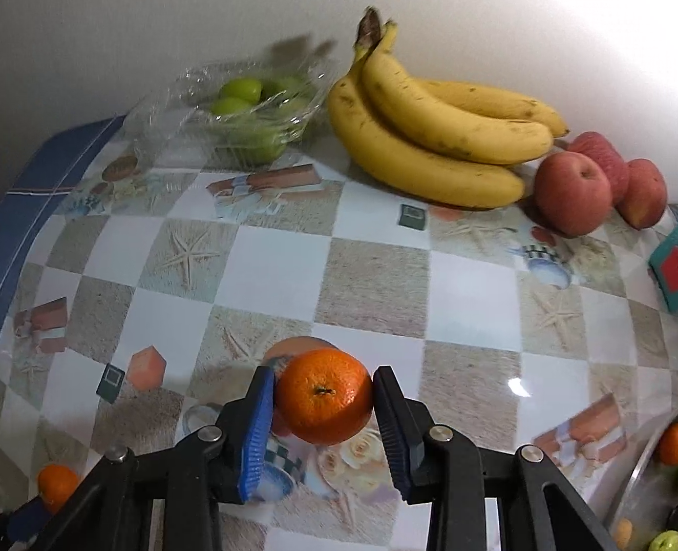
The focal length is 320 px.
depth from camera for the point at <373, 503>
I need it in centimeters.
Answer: Somewhere near 13.4cm.
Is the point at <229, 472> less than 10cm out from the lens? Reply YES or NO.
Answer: YES
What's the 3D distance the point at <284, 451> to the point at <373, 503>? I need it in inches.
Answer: Looks like 2.2in.
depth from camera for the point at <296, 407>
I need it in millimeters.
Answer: Depth: 105mm.
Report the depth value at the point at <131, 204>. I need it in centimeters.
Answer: Close to 23.4cm.
